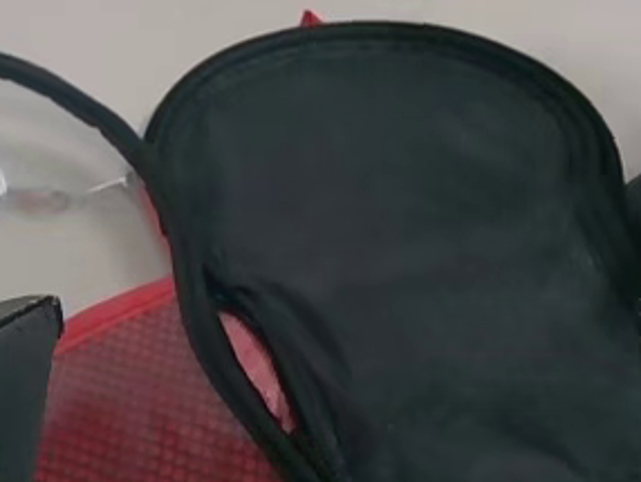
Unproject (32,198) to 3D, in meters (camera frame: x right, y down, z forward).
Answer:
(-0.100, -0.015, 0.307)

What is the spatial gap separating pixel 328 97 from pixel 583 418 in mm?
170

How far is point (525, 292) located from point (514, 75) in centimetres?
12.8

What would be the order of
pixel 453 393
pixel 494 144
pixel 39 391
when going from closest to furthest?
1. pixel 39 391
2. pixel 453 393
3. pixel 494 144

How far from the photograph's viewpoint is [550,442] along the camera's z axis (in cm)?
24.5

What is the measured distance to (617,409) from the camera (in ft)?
0.840

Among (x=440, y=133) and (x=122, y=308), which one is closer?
(x=122, y=308)

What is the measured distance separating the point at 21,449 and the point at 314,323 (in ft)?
0.604

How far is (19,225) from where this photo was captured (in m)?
0.298

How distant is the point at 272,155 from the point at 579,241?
113mm

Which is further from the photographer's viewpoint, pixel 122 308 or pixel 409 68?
pixel 409 68

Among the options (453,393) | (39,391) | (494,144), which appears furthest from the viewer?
(494,144)

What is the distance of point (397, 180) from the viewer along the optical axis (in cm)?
32.8

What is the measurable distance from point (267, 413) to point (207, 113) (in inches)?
5.98

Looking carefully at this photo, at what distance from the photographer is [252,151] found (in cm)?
33.1

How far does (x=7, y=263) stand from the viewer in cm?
28.5

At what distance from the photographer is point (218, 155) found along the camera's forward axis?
326mm

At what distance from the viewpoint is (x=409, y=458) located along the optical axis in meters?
0.235

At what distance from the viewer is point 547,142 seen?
34.6 centimetres

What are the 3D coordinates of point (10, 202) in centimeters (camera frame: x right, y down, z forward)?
(-10.7, -1.3, 30.4)

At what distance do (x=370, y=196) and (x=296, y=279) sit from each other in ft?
0.174

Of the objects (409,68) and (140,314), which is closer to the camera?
(140,314)

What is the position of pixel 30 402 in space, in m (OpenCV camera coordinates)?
(-0.030, 0.017, 0.091)
